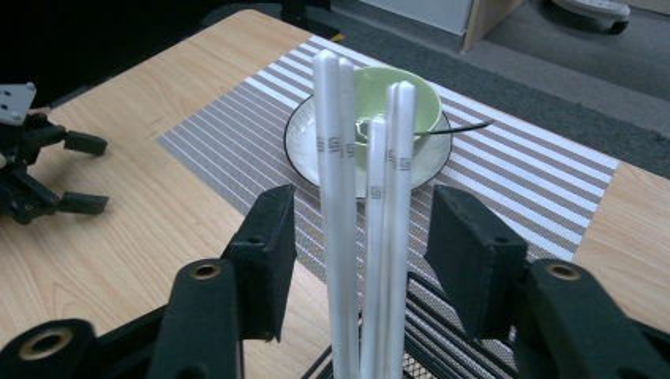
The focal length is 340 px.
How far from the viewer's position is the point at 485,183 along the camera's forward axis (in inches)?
14.15

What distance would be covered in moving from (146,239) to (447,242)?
34.3 cm

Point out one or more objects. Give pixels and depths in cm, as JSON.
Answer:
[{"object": "white chopsticks", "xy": [373, 221], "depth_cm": 15.2}]

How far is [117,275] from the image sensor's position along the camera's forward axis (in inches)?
12.82

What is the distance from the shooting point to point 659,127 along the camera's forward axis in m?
1.161

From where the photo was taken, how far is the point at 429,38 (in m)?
1.573

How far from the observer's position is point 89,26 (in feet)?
4.176

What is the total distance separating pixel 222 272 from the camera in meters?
0.066

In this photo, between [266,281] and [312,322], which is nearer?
[266,281]

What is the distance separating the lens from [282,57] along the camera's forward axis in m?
0.528

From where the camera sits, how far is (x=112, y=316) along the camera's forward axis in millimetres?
302

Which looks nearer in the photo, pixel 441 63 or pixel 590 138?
pixel 590 138

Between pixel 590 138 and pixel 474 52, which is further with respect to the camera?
pixel 474 52

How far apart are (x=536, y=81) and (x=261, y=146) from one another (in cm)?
134.9

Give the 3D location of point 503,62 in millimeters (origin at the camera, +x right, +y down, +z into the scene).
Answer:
(717, -540, 1437)

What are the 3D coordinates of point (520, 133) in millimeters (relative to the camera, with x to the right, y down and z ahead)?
(219, -67, 399)

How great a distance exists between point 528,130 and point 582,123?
3.406 feet

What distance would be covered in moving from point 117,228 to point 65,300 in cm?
8.0
